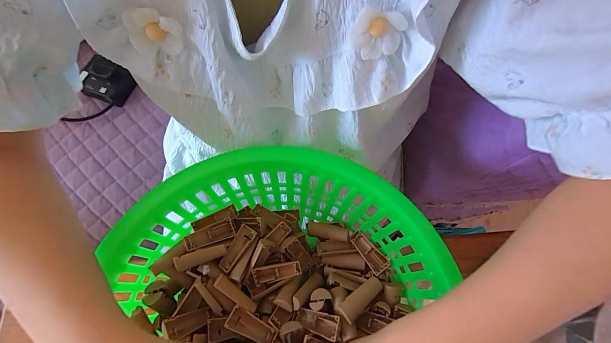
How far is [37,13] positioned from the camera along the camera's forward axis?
0.171m

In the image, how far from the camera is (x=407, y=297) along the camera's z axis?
0.288 m

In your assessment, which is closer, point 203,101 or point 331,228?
point 203,101

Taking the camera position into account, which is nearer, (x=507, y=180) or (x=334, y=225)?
(x=334, y=225)

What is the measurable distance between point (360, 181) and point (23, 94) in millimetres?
268

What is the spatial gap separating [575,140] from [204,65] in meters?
0.266

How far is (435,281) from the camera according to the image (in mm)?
251

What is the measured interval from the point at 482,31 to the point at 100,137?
0.562 metres

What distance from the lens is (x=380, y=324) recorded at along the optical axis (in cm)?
28.1

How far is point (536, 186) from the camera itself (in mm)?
393

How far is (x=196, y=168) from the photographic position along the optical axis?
27.0 cm

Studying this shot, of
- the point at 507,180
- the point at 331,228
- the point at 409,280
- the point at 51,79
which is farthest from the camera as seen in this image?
the point at 507,180

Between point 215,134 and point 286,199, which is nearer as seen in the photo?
point 215,134

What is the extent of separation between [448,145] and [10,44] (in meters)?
0.422

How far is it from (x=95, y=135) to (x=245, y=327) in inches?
16.92

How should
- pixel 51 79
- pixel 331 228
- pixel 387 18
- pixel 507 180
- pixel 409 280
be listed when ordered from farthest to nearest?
1. pixel 507 180
2. pixel 331 228
3. pixel 409 280
4. pixel 51 79
5. pixel 387 18

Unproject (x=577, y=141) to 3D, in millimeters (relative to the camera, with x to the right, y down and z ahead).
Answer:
(171, -19, 176)

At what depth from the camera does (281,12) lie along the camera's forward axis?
194 mm

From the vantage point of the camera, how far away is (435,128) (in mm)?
392

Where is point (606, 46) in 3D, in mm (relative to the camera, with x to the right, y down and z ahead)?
(151, -63, 141)

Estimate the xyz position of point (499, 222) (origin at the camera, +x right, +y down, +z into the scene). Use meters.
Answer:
(0.599, 0.158, 0.870)

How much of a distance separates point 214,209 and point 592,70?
314 mm

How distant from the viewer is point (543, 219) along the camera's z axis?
19.8cm
